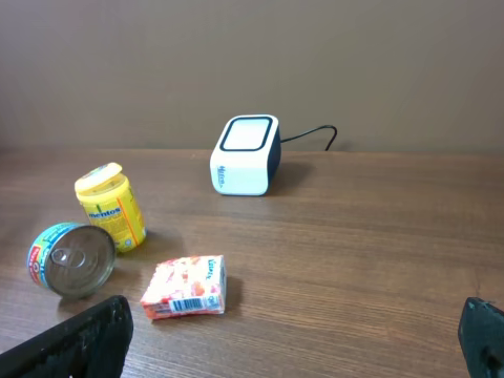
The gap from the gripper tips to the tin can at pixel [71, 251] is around 330 millimetres.
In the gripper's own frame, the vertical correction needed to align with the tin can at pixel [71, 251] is 126 millimetres down.
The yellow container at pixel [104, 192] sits 360 millimetres from the gripper's fingertips.
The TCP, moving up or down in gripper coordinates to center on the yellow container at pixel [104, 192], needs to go 92 millimetres down.
